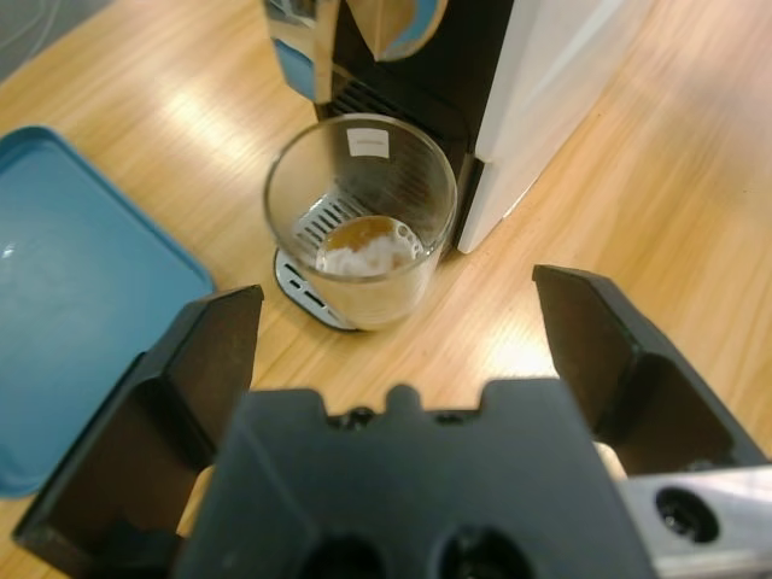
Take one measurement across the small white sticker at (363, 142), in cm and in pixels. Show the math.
Actual span ≈ 1.8 cm
Edge pixels: (349, 142), (389, 142)
Apparent span = 389 - 349 = 40 px
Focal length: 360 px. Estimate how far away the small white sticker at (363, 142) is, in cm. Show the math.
Depth = focal length × actual span / apparent span = 360 × 1.8 / 40 = 16.2 cm
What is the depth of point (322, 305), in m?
0.206
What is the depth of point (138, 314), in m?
0.227
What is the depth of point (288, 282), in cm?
21.0
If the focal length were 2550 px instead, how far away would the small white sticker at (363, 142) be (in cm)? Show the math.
Depth = focal length × actual span / apparent span = 2550 × 1.8 / 40 = 114.8 cm
